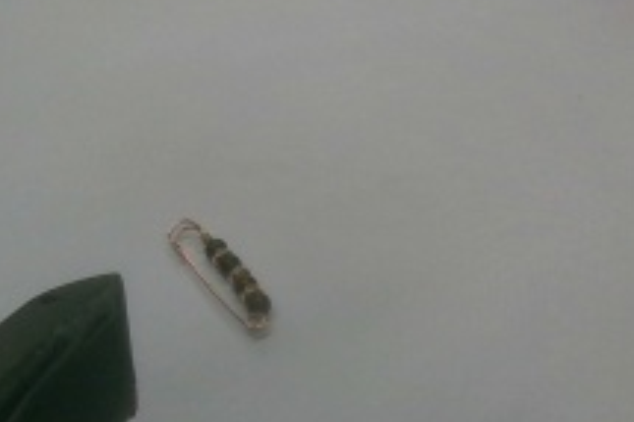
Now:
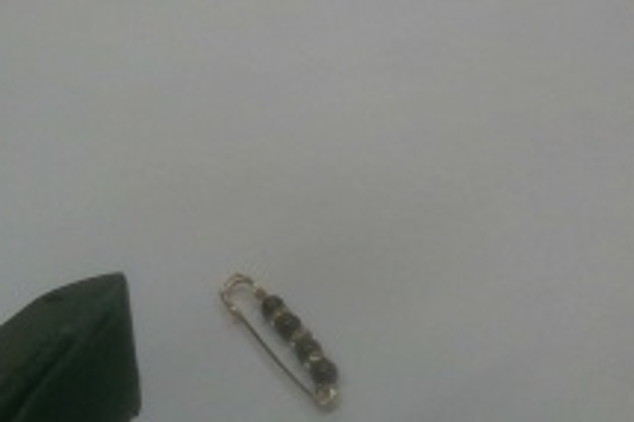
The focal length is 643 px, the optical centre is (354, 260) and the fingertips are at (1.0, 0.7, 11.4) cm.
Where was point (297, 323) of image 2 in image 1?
[236, 261]
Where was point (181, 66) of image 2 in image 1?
[159, 53]
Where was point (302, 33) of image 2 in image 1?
[277, 32]
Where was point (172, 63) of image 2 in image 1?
[151, 51]
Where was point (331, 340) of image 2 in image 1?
[268, 279]
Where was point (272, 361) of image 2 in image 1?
[210, 295]
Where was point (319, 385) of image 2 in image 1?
[252, 314]
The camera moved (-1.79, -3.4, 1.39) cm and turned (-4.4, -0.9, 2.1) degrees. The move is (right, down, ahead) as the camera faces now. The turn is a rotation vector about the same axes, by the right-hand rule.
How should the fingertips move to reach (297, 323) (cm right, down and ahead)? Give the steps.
Same point in image 1: (236, 261)
Lens distortion: small
Without the rotation = (236, 261) rotated by (4.4, 0.9, -2.1) degrees = (245, 216)
Disparity in y = 216 − 323 = -107 px
Pixels from centre = 216 − 260 = -44 px
Depth = (focal length × move down − pixels from centre × move ahead) ÷ disparity = (643 × (-3.4) − (-44) × 1.39) ÷ (-107) = (-2186.2 − (-61.16)) ÷ (-107) = -2125.04 ÷ (-107) = 19.9 cm
Right of the camera = (x − centre x) × depth ÷ focal length = (297 − 354) × 19.9 ÷ 643 = -1.8 cm
Down from the camera = (y − centre y) × depth ÷ focal length = (323 − 260) × 19.9 ÷ 643 = 1.9 cm
Offset = (right, down, depth) − fingertips = (-1.8, 1.9, 19.9) − (1.0, 0.7, 11.4) = (-2.8, 1.2, 8.5) cm
Between the fingers? no
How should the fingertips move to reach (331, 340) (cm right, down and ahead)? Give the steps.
Same point in image 1: (268, 279)
Lens distortion: small
Without the rotation = (268, 279) rotated by (4.4, 0.9, -2.1) degrees = (278, 233)
Disparity in y = 233 − 340 = -107 px
Pixels from centre = 233 − 260 = -27 px
Depth = (focal length × move down − pixels from centre × move ahead) ÷ disparity = (643 × (-3.4) − (-27) × 1.39) ÷ (-107) = (-2186.2 − (-37.53)) ÷ (-107) = -2148.67 ÷ (-107) = 20.1 cm
Right of the camera = (x − centre x) × depth ÷ focal length = (331 − 354) × 20.1 ÷ 643 = -0.7 cm
Down from the camera = (y − centre y) × depth ÷ focal length = (340 − 260) × 20.1 ÷ 643 = 2.5 cm
Offset = (right, down, depth) − fingertips = (-0.7, 2.5, 20.1) − (1.0, 0.7, 11.4) = (-1.7, 1.8, 8.7) cm
Between the fingers? no
